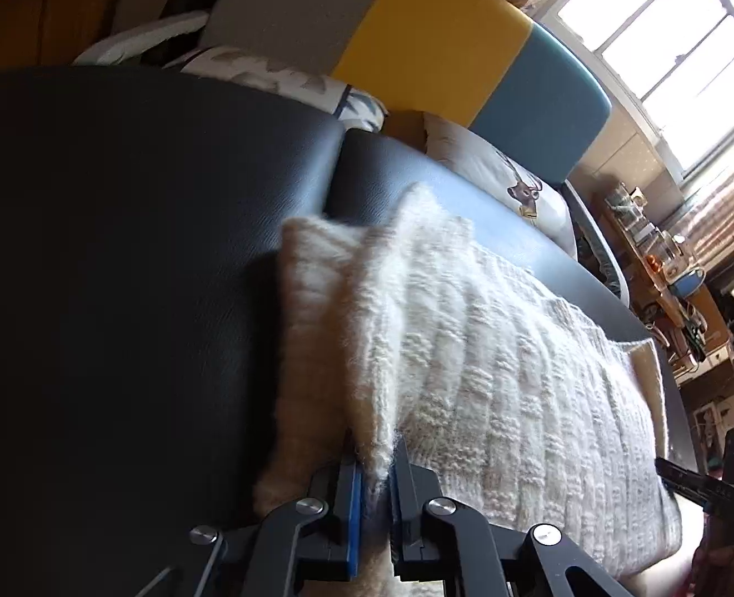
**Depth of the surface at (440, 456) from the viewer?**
~4.9 inches.

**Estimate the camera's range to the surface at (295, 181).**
~9.7 inches.

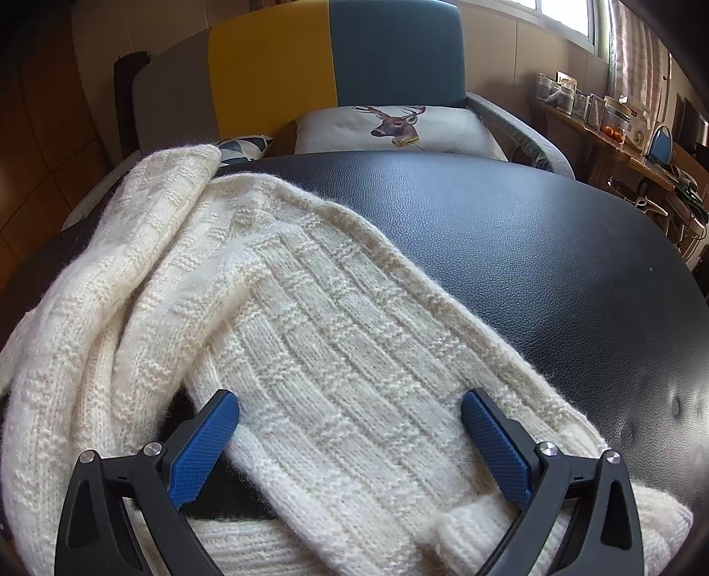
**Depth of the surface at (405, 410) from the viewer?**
~4.0 inches.

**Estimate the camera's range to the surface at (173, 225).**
~6.1 inches.

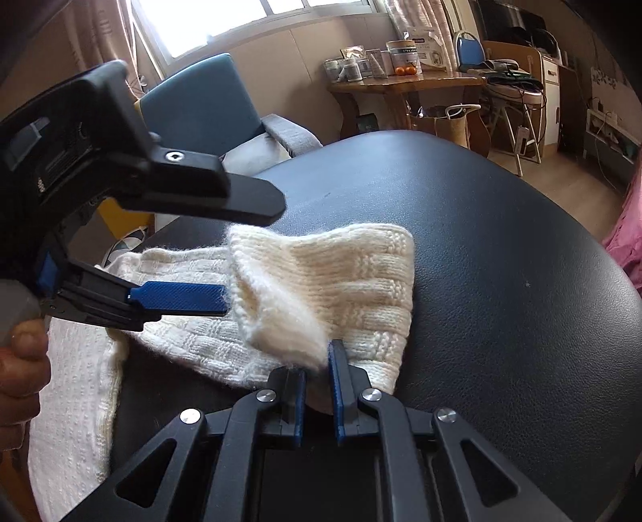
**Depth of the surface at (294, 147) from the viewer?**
~17.5 inches.

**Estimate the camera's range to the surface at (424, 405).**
~4.1 inches.

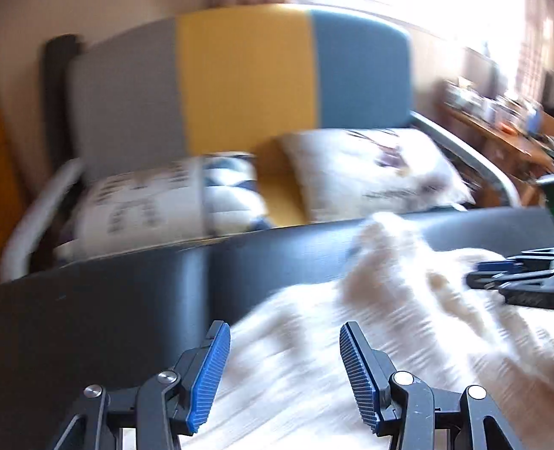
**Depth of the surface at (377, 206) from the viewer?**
~25.7 inches.

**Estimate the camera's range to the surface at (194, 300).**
~10.2 inches.

